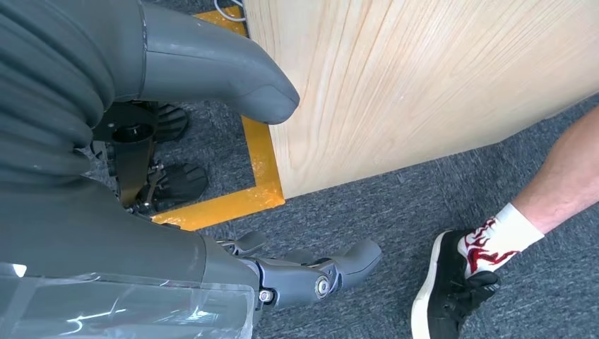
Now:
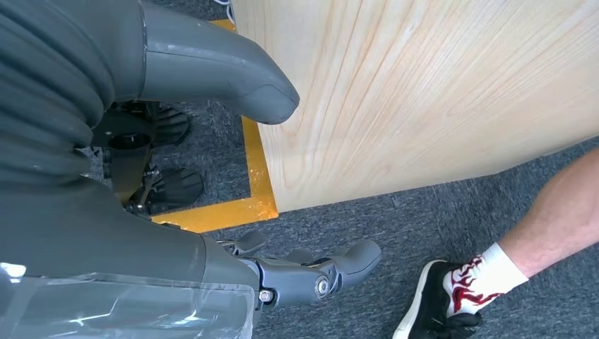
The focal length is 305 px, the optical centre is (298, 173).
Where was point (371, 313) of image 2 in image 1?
[386, 290]
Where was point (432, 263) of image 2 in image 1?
[443, 233]
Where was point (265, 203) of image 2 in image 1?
[270, 190]
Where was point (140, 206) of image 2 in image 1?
[146, 204]
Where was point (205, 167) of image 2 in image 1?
[208, 161]
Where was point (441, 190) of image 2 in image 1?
[445, 163]
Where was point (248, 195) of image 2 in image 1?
[253, 184]
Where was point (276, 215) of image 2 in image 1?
[283, 202]
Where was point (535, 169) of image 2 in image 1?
[537, 134]
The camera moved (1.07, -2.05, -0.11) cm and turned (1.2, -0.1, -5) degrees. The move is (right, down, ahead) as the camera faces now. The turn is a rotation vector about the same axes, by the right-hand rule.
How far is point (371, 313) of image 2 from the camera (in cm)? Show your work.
Same point in image 1: (386, 290)
Lens distortion: small
With the camera's turn undone = (386, 290) rotated by (-1.2, 0.1, 5) degrees = (376, 305)
Parallax in y = 305 − 313 = -8 px, too small to triangulate
Estimated depth ≈ 70.1 cm
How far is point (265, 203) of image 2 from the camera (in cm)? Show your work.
Same point in image 1: (270, 190)
Lens distortion: small
With the camera's turn undone = (270, 190) rotated by (-1.2, 0.1, 5) degrees = (269, 194)
Parallax in y = 194 − 203 = -9 px, too small to triangulate
Estimated depth ≈ 74.9 cm
